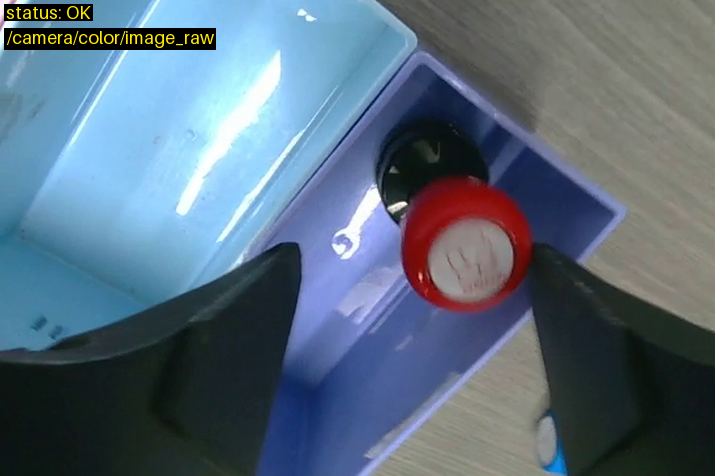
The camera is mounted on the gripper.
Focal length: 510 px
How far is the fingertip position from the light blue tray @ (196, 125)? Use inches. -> Approximately 3.9 in.
